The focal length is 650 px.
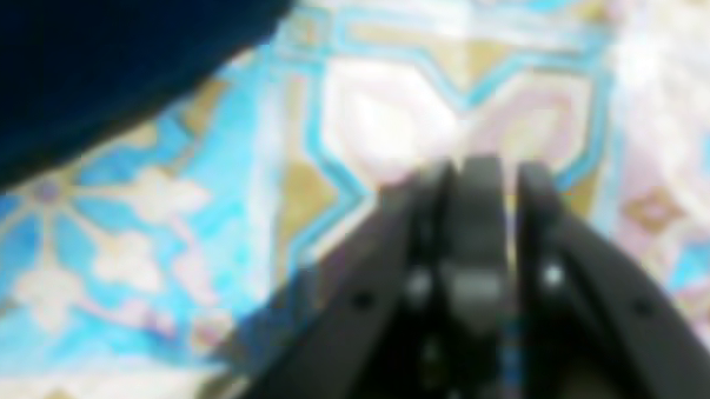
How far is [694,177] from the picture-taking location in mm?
166

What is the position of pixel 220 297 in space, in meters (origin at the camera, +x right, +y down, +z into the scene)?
(-0.031, 0.024, 0.167)

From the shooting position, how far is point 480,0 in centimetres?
15.6

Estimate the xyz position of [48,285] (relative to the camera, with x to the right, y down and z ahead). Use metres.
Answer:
(-0.068, 0.020, 0.165)

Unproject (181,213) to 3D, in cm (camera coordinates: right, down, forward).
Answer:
(-3.9, 0.4, 16.3)

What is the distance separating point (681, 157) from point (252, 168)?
0.112 meters

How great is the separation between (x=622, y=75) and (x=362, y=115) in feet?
0.222

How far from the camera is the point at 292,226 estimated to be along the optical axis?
0.539 feet

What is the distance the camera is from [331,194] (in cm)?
16.4

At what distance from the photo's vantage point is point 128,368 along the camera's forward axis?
0.557 ft

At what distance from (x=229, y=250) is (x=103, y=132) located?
0.121 feet

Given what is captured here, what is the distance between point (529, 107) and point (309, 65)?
54 millimetres

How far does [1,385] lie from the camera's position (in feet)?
0.554

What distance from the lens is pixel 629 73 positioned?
16.0 cm

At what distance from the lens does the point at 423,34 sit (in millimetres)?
157

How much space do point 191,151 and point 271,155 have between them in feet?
0.057

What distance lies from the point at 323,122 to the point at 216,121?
0.078 ft

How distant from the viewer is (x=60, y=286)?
0.541 feet
